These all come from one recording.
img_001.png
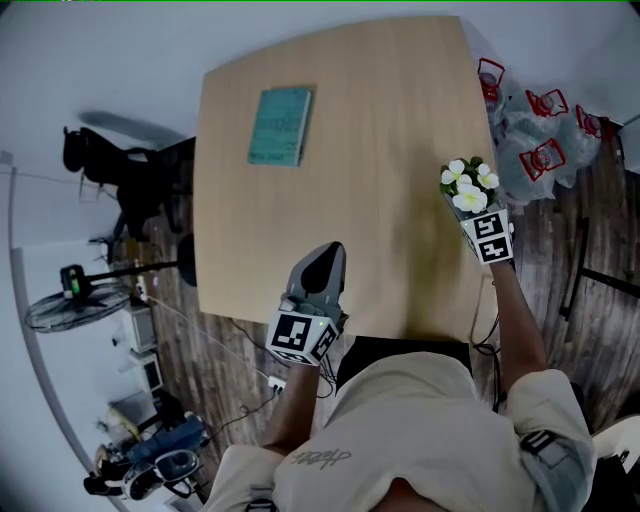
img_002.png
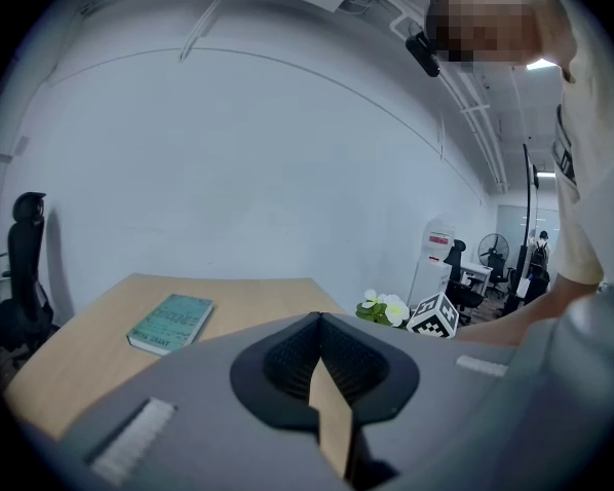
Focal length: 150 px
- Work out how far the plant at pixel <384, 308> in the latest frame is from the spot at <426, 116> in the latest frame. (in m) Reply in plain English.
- Between the plant at pixel <384, 308> in the latest frame and the spot at <426, 116> in the latest frame, the distance is 2.155 m.
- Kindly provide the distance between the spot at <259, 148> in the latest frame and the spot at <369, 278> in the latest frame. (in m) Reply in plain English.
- The distance from the spot at <259, 148> in the latest frame to the spot at <369, 278> in the latest frame is 1.169 m.
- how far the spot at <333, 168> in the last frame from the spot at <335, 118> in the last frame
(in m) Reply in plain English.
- The distance of the spot at <333, 168> in the last frame from the spot at <335, 118> in the last frame is about 0.355 m.
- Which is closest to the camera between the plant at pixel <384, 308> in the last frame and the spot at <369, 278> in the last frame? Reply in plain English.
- Between the spot at <369, 278> in the last frame and the plant at pixel <384, 308> in the last frame, the nearer to the camera turns out to be the plant at pixel <384, 308> in the last frame.
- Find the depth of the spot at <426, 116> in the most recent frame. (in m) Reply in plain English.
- Relative to the camera, the spot at <426, 116> in the most recent frame sits at a depth of 1.138 m.
